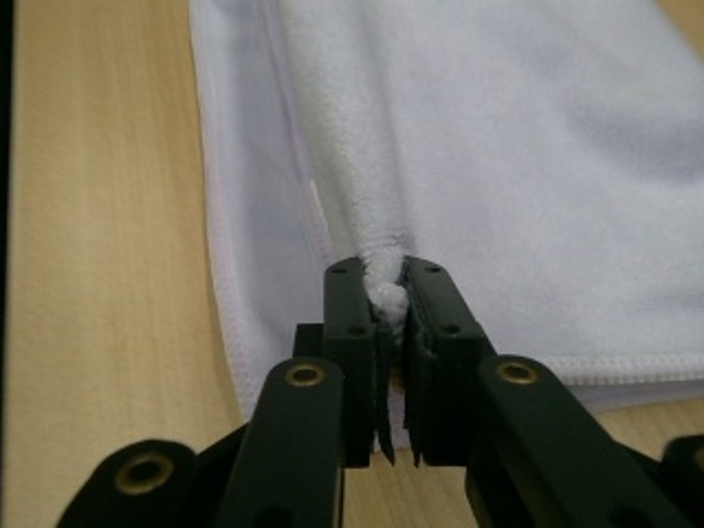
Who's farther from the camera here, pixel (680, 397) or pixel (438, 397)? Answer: Pixel (680, 397).
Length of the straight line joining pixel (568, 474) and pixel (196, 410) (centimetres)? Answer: Approximately 12.4 centimeters.
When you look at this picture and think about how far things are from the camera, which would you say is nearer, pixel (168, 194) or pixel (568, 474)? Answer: Pixel (568, 474).
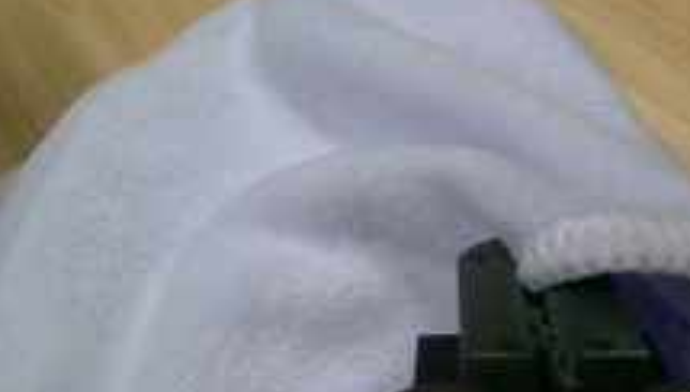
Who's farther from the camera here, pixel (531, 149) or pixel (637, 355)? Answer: Pixel (531, 149).
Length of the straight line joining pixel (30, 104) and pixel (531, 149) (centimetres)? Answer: Approximately 20.5 centimeters.
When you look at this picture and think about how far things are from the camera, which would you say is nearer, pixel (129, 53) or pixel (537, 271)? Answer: Pixel (537, 271).
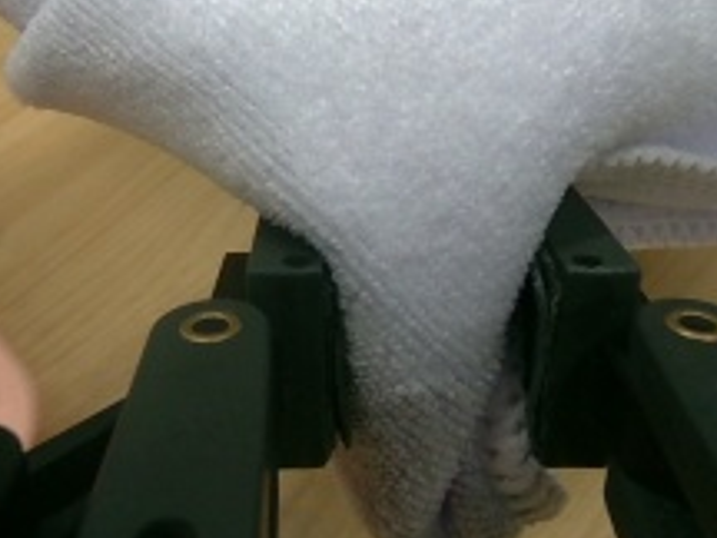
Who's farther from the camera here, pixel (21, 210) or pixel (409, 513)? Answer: Pixel (21, 210).
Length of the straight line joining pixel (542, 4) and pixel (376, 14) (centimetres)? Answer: Approximately 2.0 centimeters.
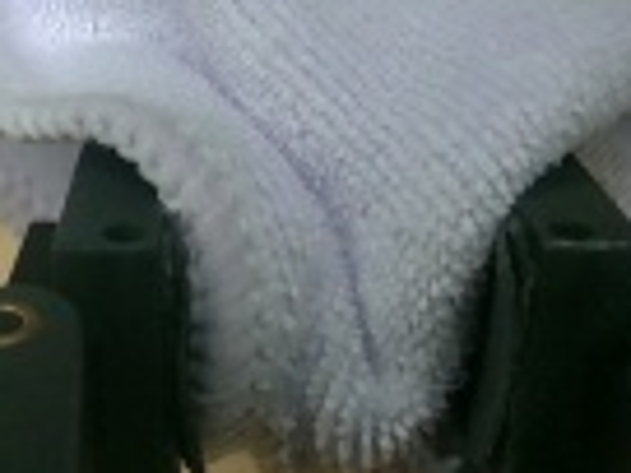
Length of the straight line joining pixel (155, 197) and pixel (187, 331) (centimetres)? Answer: Approximately 1.2 centimeters.
